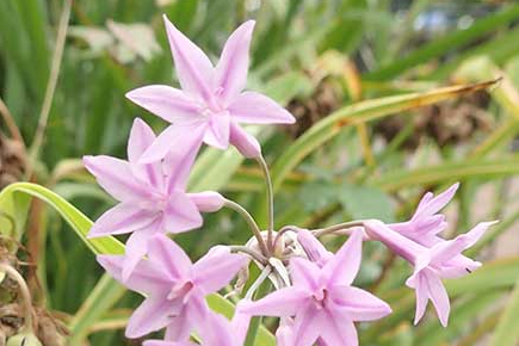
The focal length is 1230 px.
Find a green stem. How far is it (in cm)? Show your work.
Position in the image: (269, 201)
Opposite edges: (261, 155), (271, 252)
Size in the image = sqrt((271 - 261)**2 + (252 - 155)**2) = 98 px
Actual size ~ 1.6 cm
Distance from the camera = focal length * actual size / size in the image = 1230 * 1.6 / 98 = 20.1 cm
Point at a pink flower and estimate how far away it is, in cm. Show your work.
Position in the image: (208, 98)
Opposite edges: (130, 99), (273, 100)
Size in the image = sqrt((273 - 130)**2 + (100 - 99)**2) = 143 px
Actual size ~ 2.2 cm
Distance from the camera = focal length * actual size / size in the image = 1230 * 2.2 / 143 = 18.9 cm
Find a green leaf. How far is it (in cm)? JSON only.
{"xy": [62, 207], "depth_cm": 23.0}
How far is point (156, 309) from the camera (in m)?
0.187
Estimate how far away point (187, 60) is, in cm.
19.1
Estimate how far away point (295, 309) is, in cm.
18.2
